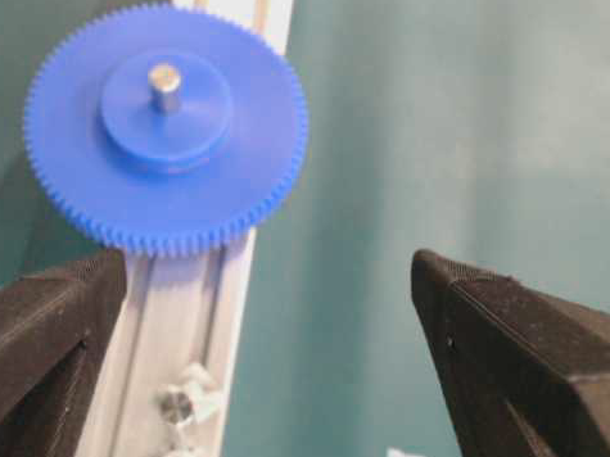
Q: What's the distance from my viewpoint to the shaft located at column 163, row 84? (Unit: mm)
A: roughly 327 mm
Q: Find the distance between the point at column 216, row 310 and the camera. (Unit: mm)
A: roughly 344 mm
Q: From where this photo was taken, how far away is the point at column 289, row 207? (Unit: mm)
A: roughly 400 mm
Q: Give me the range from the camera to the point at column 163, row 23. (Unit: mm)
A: roughly 368 mm
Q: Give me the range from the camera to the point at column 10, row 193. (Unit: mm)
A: roughly 382 mm
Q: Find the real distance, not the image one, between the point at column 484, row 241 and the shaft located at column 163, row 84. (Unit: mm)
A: roughly 173 mm
